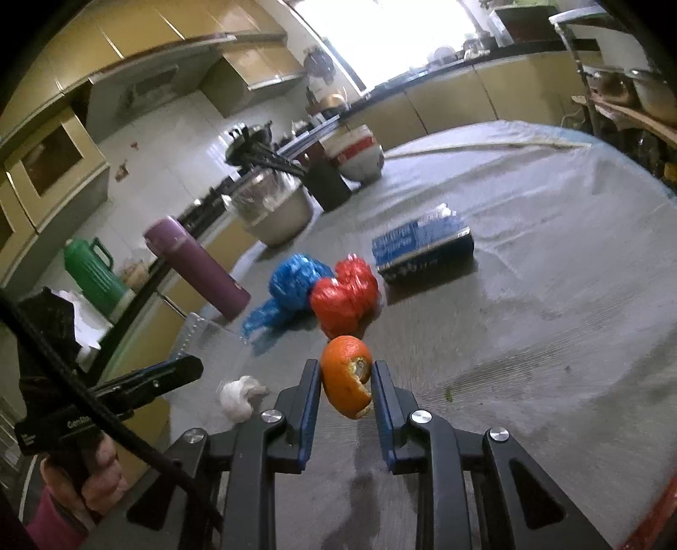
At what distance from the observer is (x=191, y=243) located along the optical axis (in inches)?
14.76

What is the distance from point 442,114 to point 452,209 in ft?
4.12

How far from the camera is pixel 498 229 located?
0.22 m

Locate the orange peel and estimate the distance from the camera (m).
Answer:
(345, 376), 0.110 m

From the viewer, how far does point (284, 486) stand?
16.3 cm

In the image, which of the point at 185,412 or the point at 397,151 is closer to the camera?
the point at 185,412

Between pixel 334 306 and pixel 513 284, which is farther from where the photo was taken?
pixel 334 306

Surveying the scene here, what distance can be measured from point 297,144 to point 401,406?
1.21 m

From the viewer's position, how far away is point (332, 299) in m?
0.22

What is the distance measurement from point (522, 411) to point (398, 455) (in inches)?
4.03

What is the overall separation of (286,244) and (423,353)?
0.43 metres

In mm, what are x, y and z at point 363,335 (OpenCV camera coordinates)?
(18, 34, 234)

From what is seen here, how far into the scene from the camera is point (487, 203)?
0.26 metres

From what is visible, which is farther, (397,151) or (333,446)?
(397,151)

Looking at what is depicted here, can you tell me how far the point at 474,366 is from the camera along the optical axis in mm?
153

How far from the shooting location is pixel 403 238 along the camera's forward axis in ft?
0.76

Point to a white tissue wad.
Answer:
[240, 398]

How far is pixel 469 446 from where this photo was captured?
0.211 feet

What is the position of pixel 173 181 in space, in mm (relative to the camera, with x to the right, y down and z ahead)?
(-893, -614, 1059)
